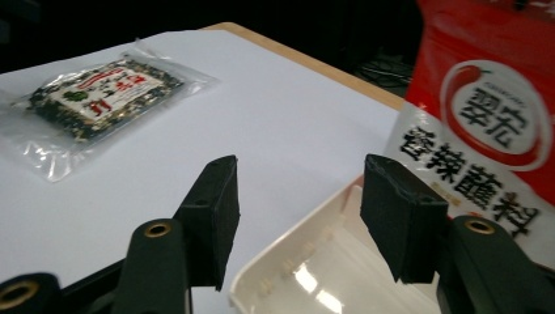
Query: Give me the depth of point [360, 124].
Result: Measured from the camera, point [360, 124] is 41.2 centimeters away.
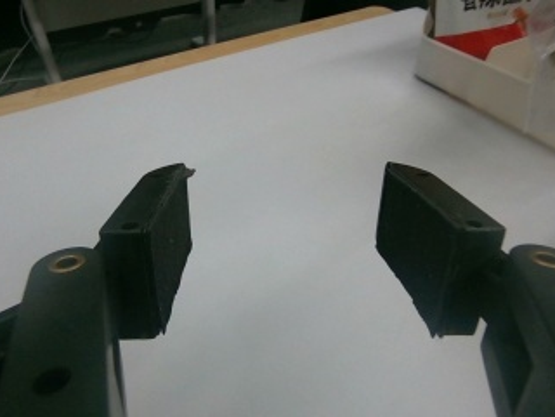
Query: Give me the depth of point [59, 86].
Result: Measured from the camera, point [59, 86] is 41.5 centimeters away.
